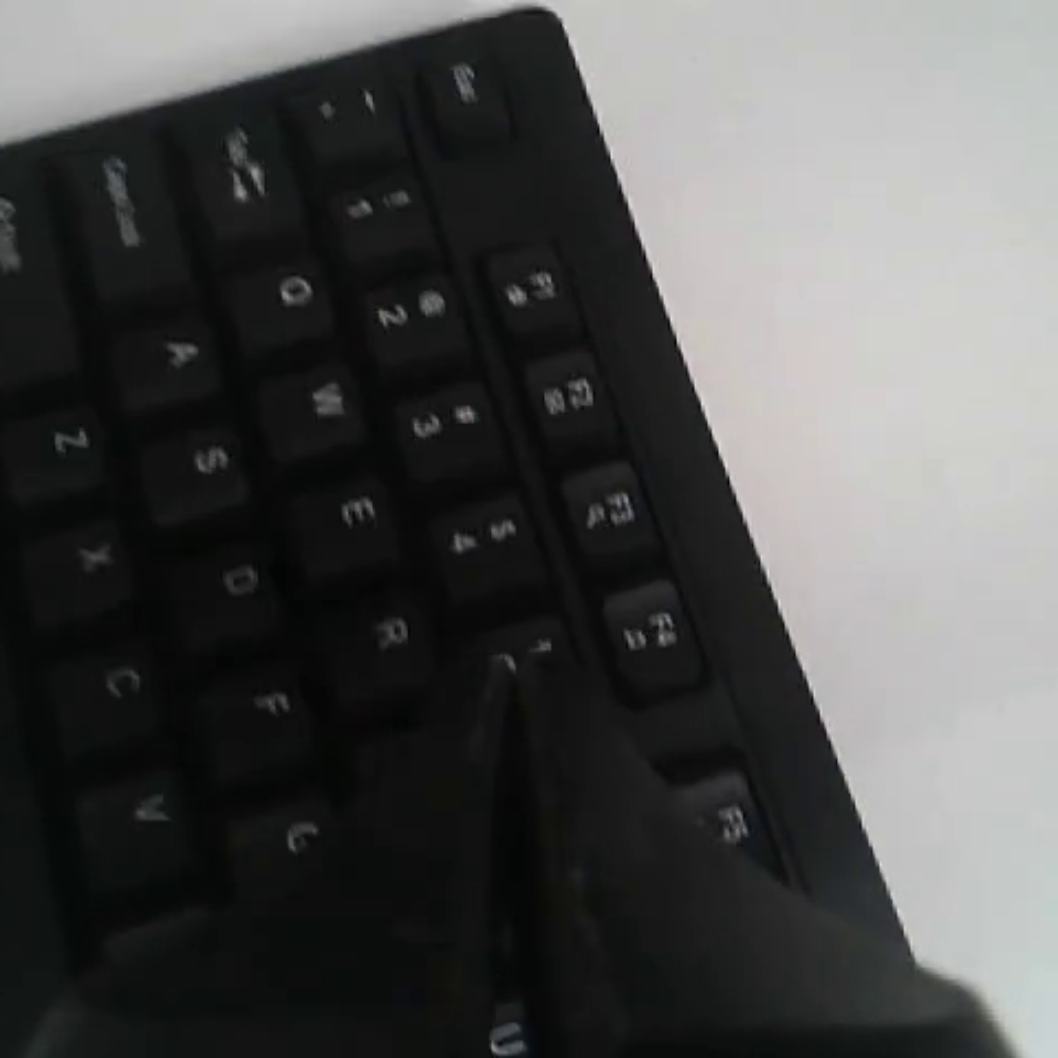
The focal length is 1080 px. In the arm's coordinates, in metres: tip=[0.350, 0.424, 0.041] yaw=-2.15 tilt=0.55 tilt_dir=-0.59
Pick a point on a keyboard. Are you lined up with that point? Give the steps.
Keyboard: pixel (245, 406)
Where the gripper would land: (500, 770)
Gap right in the image ≈ -0.041 m
Gap up in the image ≈ 0.053 m
Image right, in the arm's axes = (cos(yaw), sin(yaw)) = (cos(-2.15), sin(-2.15)) = (-0.547, -0.837)
Image up, in the arm's axes = (-sin(yaw), cos(yaw)) = (0.837, -0.547)
Move = gap right · image right + gap up · image up = -0.041 · (-0.547, -0.837) + 0.053 · (0.837, -0.547) = (0.067, 0.005) m
New position = tip + move = (0.350, 0.424) + (0.067, 0.005) = (0.417, 0.429) m
Length of the move = √(0.067² + 0.005²) = 0.067 m
Lined up (within 0.02 m)? 0.067 ≥ 0.02, so no
